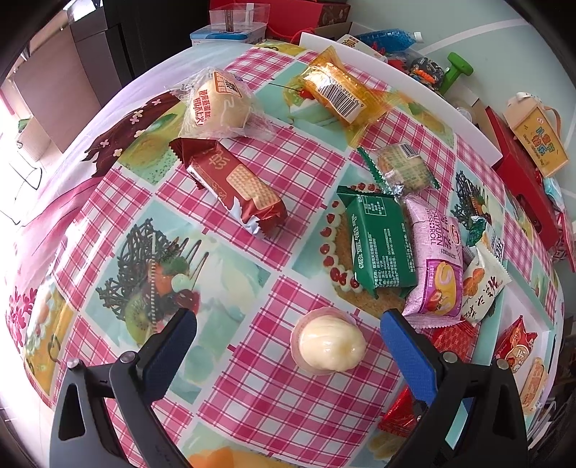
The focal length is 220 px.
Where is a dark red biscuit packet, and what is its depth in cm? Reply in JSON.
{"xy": [255, 205], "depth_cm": 11.7}
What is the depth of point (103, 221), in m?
0.144
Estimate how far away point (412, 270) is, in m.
0.139
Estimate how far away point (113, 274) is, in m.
0.134
